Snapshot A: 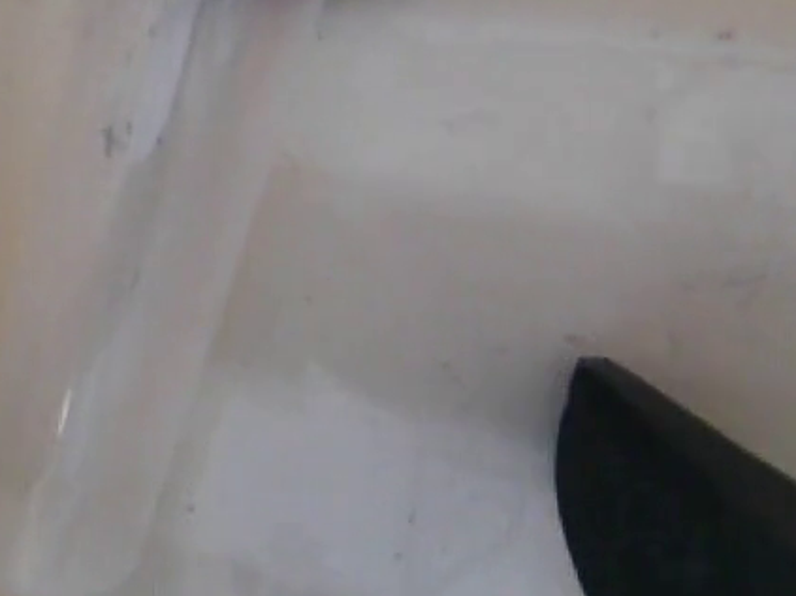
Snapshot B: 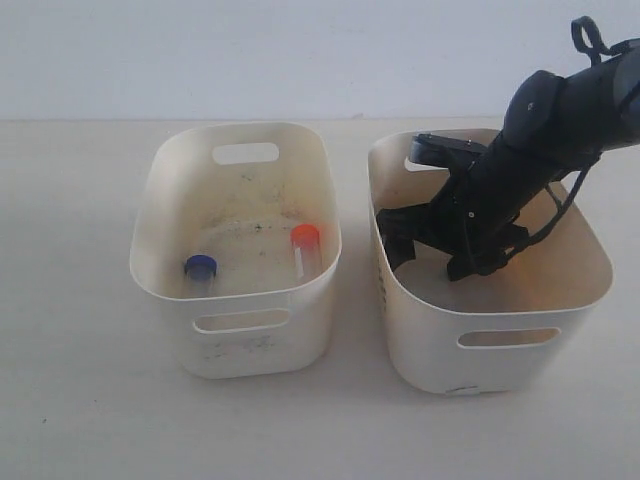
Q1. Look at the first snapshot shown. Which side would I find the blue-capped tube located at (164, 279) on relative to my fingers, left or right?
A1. Left.

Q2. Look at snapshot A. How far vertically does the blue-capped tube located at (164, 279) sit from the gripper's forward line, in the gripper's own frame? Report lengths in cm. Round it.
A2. Up 1 centimeter.

